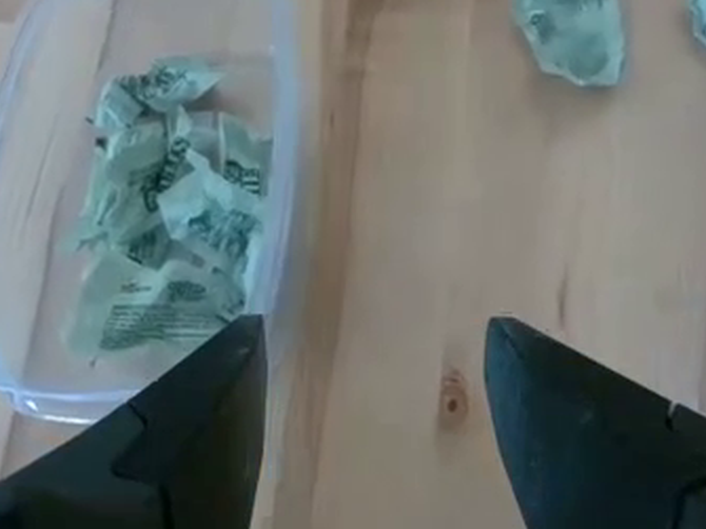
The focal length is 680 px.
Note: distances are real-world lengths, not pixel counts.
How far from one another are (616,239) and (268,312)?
0.10 meters

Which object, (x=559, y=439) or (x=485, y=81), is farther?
(x=485, y=81)

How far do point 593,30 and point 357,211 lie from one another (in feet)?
0.30

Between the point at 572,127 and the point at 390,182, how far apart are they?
5.7 cm

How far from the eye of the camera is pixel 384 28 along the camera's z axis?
0.23m

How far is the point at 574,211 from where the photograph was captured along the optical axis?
199 millimetres

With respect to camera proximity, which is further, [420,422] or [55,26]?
[55,26]

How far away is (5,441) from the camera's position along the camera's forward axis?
22.0 cm

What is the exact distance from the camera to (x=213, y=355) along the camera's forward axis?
0.09 metres

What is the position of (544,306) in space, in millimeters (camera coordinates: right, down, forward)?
(53, 11, 193)

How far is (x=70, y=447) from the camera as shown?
0.211ft

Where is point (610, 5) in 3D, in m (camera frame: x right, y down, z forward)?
(0.080, -0.081, 0.212)

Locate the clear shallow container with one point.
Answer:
(266, 74)

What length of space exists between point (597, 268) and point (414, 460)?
0.07 metres

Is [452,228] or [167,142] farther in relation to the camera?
[167,142]

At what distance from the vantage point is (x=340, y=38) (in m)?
0.24

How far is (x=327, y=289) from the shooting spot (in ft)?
0.69

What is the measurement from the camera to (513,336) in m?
0.10
